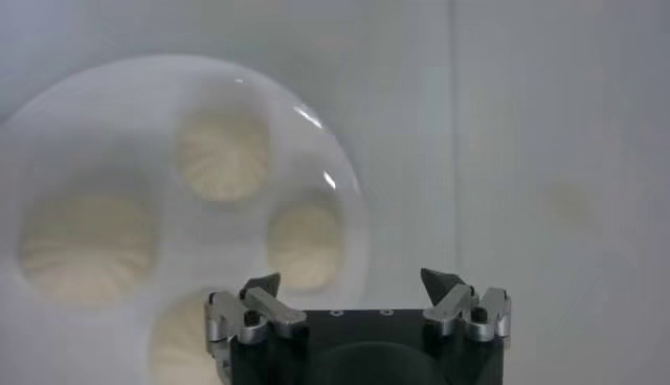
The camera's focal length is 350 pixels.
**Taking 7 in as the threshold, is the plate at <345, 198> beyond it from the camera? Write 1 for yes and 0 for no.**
1

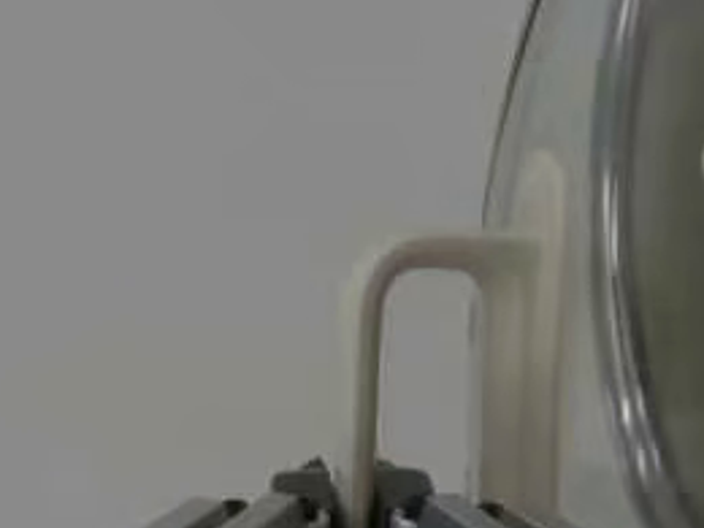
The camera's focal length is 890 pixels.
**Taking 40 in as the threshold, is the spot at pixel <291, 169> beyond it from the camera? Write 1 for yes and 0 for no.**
0

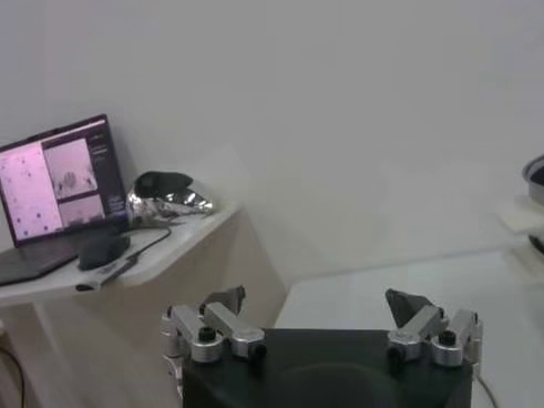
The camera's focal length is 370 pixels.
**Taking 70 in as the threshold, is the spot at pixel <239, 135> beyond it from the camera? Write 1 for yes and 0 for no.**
0

